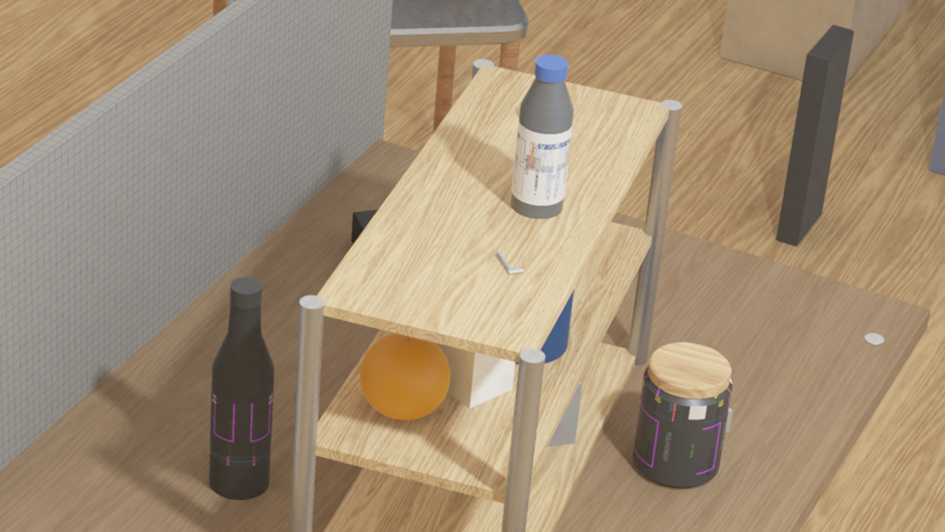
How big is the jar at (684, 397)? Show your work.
True span ≈ 14.5 cm
Edges: (671, 486), (693, 344)
Span in the image = √((693 - 671)² + (486 - 344)²) = 144 px
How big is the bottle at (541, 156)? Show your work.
True span ≈ 15.7 cm
Edges: (535, 218), (552, 55)
Span in the image = √((552 - 535)² + (218 - 55)²) = 164 px
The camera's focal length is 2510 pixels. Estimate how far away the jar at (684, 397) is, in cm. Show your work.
Depth = focal length · true span / span in the image = 2510 · 14.5 / 144 = 252.7 cm
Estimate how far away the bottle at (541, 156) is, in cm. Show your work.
Depth = focal length · true span / span in the image = 2510 · 15.7 / 164 = 240.3 cm
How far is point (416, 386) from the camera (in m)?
2.275
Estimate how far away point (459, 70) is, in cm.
458.5
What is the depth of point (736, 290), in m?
2.868
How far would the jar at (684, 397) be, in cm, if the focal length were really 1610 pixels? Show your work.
Depth = focal length · true span / span in the image = 1610 · 14.5 / 144 = 162.1 cm
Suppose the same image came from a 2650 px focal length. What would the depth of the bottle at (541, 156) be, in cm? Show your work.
Depth = focal length · true span / span in the image = 2650 · 15.7 / 164 = 253.7 cm
